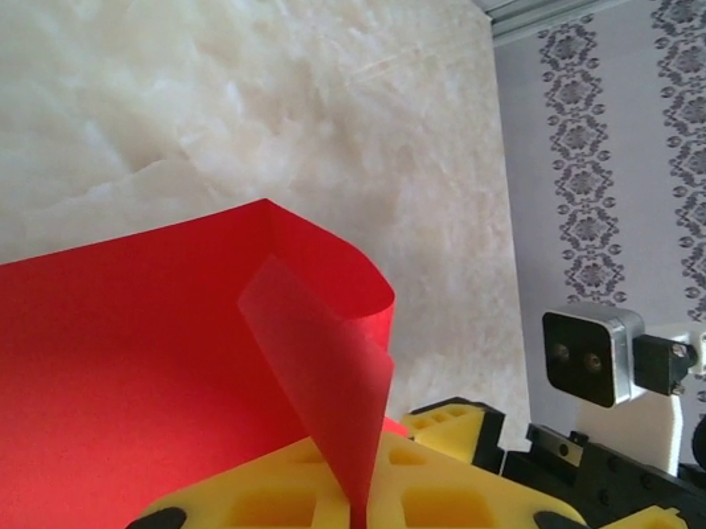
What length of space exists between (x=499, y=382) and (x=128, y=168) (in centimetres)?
44.1

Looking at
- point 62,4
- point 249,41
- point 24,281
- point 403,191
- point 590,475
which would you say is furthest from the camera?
point 403,191

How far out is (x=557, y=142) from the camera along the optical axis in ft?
2.250

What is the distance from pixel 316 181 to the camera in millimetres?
330

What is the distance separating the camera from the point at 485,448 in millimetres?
273

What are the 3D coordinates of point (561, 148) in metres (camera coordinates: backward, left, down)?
(-0.682, -0.275, -0.153)

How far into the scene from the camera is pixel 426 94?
47.7cm

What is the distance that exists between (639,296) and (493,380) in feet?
0.781

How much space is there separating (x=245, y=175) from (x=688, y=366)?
23.1cm

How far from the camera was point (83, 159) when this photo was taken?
20.9 cm

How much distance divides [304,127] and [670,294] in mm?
511

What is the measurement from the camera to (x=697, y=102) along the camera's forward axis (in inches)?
23.53

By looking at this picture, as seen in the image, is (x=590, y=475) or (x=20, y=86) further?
(x=590, y=475)

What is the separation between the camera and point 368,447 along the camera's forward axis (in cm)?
7.4

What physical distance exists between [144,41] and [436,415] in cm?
23.3

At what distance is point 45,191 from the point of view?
0.641 feet

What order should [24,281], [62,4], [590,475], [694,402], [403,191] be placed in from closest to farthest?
[24,281] < [62,4] < [590,475] < [403,191] < [694,402]

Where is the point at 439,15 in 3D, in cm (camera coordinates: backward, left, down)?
(-52.1, -8.7, -25.0)

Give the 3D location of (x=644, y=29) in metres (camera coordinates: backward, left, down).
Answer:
(-0.629, -0.357, -0.287)

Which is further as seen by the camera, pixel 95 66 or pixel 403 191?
pixel 403 191

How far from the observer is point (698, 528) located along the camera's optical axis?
0.569 ft

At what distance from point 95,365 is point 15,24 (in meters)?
0.130

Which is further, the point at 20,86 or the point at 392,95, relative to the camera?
the point at 392,95
